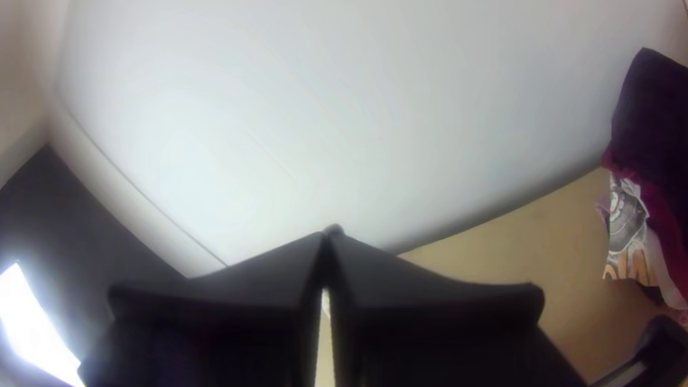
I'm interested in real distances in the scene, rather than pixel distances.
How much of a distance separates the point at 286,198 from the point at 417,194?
15.12 inches

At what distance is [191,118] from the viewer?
792 millimetres

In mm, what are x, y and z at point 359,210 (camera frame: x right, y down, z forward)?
(44, 48, 862)

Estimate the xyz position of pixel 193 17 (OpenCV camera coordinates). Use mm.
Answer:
(-348, -400, 571)

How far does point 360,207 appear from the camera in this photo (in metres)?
0.850

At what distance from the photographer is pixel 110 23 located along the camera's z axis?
2.018 ft

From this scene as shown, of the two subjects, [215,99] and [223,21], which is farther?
[215,99]

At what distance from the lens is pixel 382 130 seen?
2.195ft

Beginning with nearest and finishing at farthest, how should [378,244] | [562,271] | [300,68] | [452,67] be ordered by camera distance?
[562,271] → [452,67] → [300,68] → [378,244]

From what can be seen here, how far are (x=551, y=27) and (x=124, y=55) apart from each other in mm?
1091

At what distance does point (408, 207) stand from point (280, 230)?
0.459 m

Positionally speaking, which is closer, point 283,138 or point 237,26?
point 237,26

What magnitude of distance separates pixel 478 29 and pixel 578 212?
0.388m

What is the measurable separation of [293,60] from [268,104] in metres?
0.137

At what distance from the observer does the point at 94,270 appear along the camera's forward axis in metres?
1.321

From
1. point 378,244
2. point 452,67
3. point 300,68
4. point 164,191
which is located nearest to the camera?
point 452,67

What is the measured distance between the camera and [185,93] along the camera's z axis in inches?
28.89

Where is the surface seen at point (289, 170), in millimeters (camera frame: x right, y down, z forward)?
(-147, -60, 828)

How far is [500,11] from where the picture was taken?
0.429 metres

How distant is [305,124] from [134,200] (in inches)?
43.17

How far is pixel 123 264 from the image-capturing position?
58.29 inches

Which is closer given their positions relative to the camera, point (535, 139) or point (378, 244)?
point (535, 139)

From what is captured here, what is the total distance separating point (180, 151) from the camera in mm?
907
